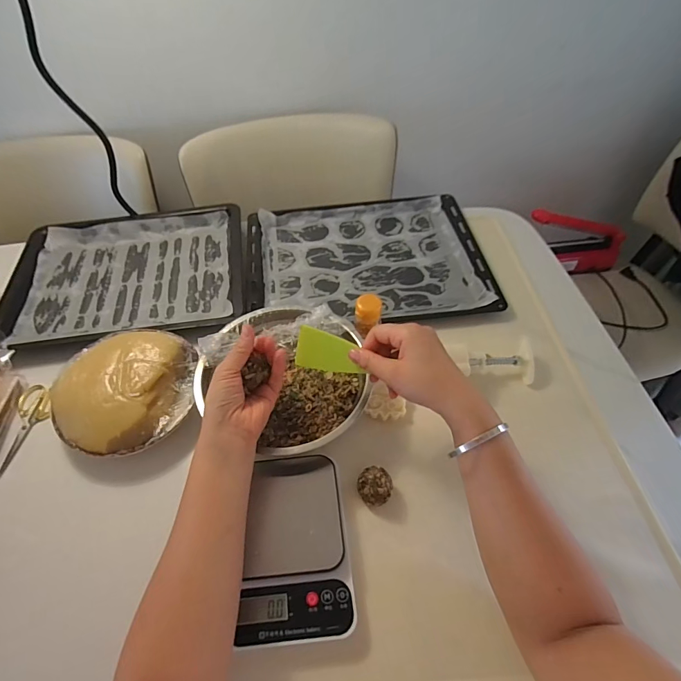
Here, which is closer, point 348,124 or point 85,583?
point 85,583

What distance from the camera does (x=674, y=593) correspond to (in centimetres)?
38.2

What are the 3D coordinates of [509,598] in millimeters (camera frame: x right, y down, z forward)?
(147, 228, 337)

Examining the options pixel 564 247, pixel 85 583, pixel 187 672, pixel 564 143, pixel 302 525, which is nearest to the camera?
pixel 187 672

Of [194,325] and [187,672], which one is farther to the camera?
[194,325]

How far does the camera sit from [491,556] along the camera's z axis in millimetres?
349

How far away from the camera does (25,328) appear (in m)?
0.590

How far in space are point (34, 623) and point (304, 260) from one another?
61.5 cm

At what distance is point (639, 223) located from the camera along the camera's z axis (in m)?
1.148

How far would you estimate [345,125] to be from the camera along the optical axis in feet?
2.744

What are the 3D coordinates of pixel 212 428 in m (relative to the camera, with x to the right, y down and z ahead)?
(-0.125, 0.086, 0.367)

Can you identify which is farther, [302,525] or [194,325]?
[194,325]

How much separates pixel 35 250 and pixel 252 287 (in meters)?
0.410

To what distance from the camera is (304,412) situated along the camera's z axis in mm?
461

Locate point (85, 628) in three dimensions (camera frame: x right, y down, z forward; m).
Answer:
(-0.309, 0.349, 0.430)

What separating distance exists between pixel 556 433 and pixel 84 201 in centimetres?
122.7

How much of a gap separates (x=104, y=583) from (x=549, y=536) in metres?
0.520

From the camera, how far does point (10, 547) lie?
1.393ft

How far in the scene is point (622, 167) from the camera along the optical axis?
130.8cm

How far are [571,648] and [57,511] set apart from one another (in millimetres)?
571

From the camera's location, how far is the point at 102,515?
0.497 meters

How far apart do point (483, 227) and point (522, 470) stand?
54.1 centimetres

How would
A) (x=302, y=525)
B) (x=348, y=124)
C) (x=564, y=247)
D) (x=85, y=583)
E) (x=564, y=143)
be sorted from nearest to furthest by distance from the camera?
1. (x=302, y=525)
2. (x=85, y=583)
3. (x=348, y=124)
4. (x=564, y=247)
5. (x=564, y=143)
